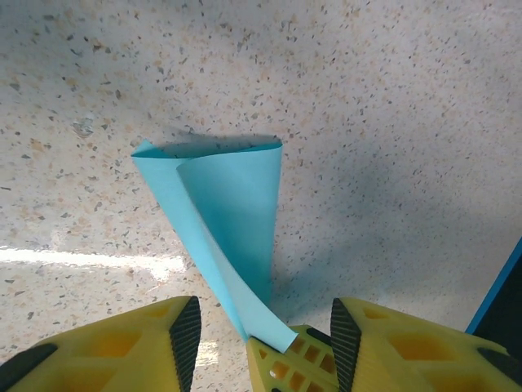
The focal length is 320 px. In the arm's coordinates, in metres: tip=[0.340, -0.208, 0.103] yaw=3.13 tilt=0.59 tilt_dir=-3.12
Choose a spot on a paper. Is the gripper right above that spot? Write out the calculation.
Paper: at (218, 199)
Where the gripper would land: (167, 198)
Error right in the picture ≈ 0.028 m
Error up in the picture ≈ -0.009 m
Picture right, in the arm's axes = (cos(yaw), sin(yaw)) = (cos(3.13), sin(3.13)) = (-1.000, 0.012)
Picture up, in the arm's axes = (-sin(yaw), cos(yaw)) = (-0.012, -1.000)
Move = error right * picture right + error up * picture up = 0.028 * (-1.000, 0.012) + (-0.009) * (-0.012, -1.000) = (-0.028, 0.009) m
Goal = tip + move = (0.340, -0.208) + (-0.028, 0.009) = (0.312, -0.199) m
Distance to move = sqrt((-0.028)^2 + 0.009^2) = 0.029 m
Lined up (within 0.02 m)? 0.029 >= 0.02, so no
